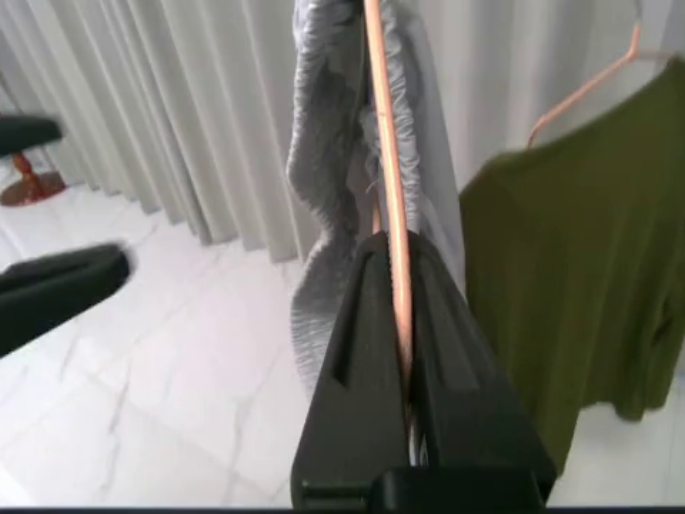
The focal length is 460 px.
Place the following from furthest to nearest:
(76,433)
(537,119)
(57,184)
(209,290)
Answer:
(57,184) > (209,290) > (76,433) > (537,119)

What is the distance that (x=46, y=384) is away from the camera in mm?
1519

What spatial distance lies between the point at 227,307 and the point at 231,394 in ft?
1.330

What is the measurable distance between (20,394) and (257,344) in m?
0.771

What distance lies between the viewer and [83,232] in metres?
2.294

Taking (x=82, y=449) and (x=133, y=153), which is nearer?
(x=82, y=449)

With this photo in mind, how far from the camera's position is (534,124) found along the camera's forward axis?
106.6 cm

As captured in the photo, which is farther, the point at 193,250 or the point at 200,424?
the point at 193,250

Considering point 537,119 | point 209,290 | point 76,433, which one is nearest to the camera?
point 537,119

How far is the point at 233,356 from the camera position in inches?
61.27

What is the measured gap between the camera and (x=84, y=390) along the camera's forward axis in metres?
1.486

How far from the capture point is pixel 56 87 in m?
2.193

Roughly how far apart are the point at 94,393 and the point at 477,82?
1455 mm

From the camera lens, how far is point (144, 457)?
4.203 ft

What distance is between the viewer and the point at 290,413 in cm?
135.7

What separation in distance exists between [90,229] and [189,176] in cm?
75.0

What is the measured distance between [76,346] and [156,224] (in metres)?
0.787

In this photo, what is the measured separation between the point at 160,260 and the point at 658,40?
6.170 feet

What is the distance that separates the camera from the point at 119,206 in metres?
2.469

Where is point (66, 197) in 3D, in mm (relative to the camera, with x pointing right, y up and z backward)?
(-1566, 337, -2622)

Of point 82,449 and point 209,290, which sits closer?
point 82,449

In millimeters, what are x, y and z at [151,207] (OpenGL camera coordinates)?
(-969, 252, -2353)

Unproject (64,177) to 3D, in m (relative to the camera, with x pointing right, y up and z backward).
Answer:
(-1.653, 0.473, -2.751)
